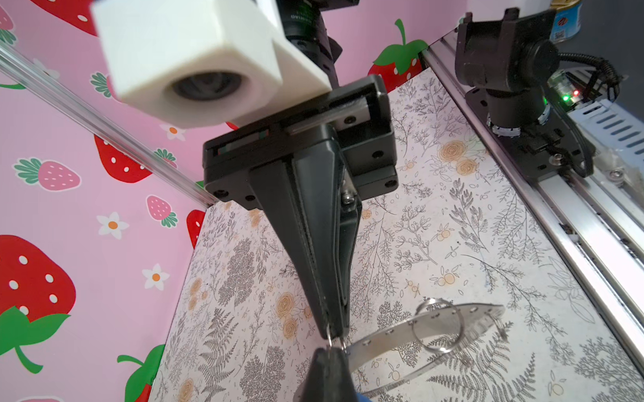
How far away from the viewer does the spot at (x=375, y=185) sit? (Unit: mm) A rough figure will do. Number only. 163
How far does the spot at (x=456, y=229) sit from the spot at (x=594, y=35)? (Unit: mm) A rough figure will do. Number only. 333
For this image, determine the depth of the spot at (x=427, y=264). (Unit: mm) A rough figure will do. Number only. 336
